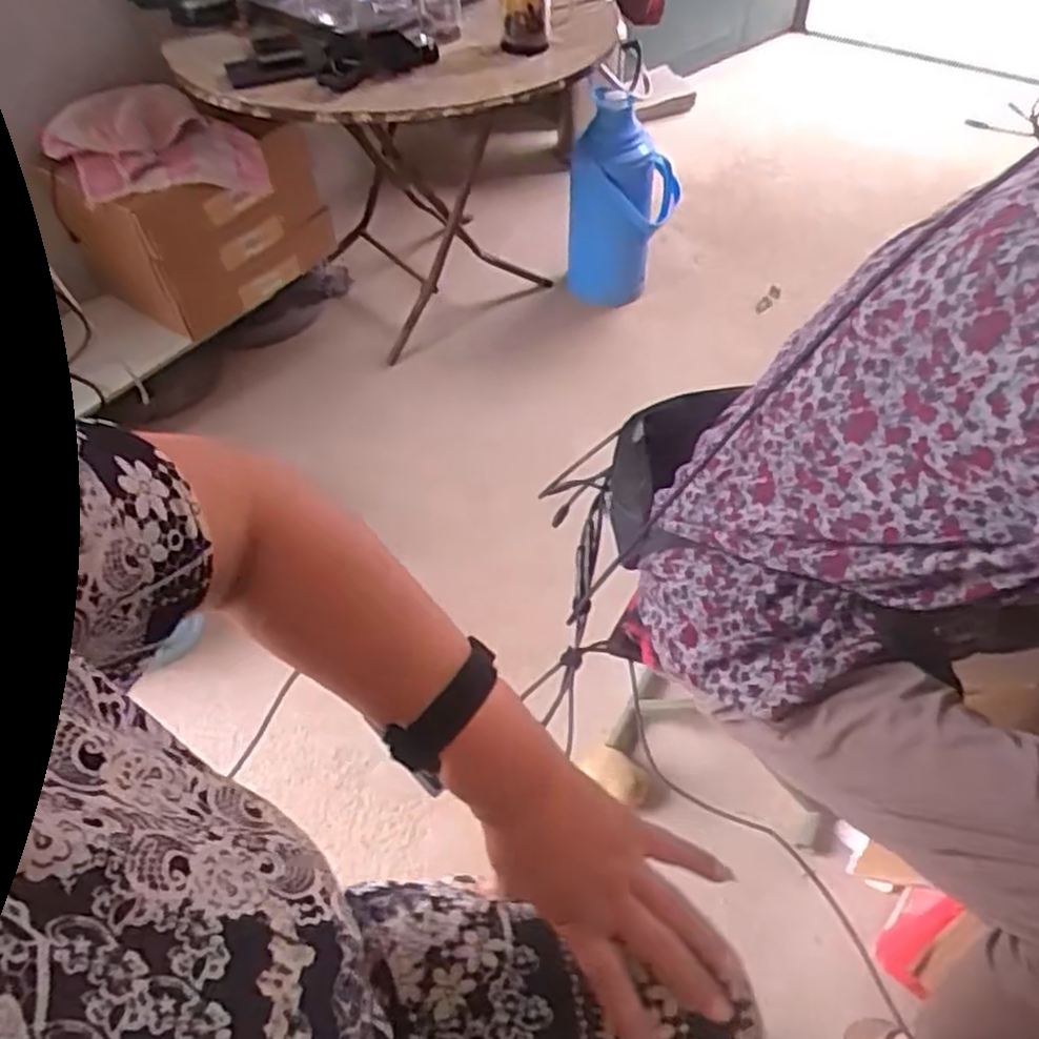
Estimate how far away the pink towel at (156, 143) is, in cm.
139.3
